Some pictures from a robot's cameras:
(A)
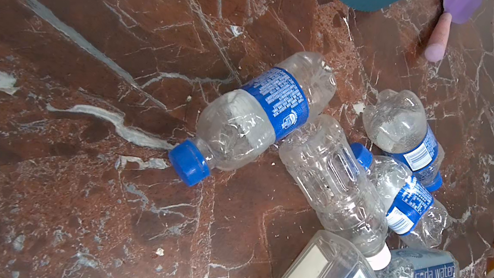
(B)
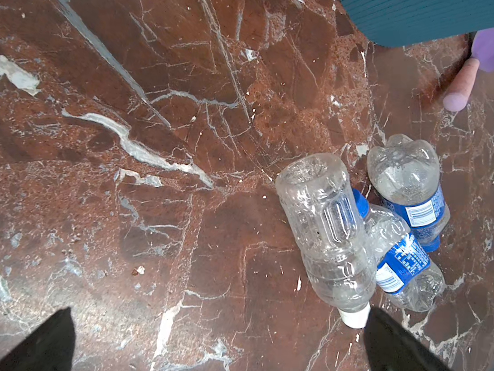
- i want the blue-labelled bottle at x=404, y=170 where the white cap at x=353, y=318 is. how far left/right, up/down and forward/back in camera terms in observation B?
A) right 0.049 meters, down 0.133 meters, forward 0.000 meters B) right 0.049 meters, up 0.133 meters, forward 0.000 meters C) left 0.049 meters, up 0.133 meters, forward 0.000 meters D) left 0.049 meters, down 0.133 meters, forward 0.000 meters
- D
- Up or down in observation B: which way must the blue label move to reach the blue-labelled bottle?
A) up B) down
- A
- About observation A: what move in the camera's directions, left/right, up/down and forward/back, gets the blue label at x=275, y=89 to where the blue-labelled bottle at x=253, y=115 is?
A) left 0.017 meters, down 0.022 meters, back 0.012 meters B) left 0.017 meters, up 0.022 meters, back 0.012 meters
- A
